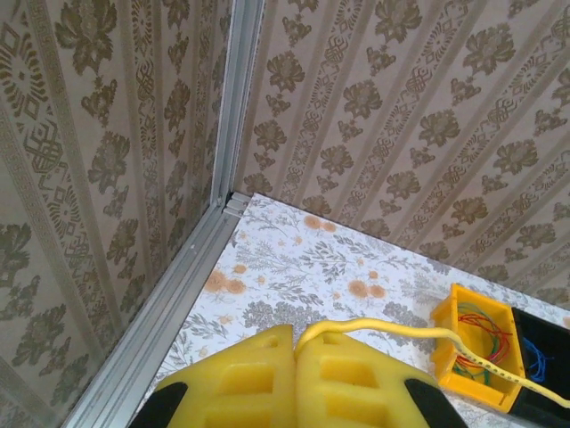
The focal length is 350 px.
Operator: How far apart are the point at (393, 131) and the yellow bin near (445, 321) in real space, point to point? Answer in centimetres.
Robot: 35.9 centimetres
Operator: How far into the scene is the yellow bin near (445, 321), counting from the camera? Answer in centimetres.
Robot: 63.3 centimetres
Operator: the depth at the point at (141, 203)? Answer in centimetres.
Robot: 47.1 centimetres
Operator: From where this photo was taken, how far away is the point at (359, 187)? Answer in centimetres.
Robot: 72.3 centimetres
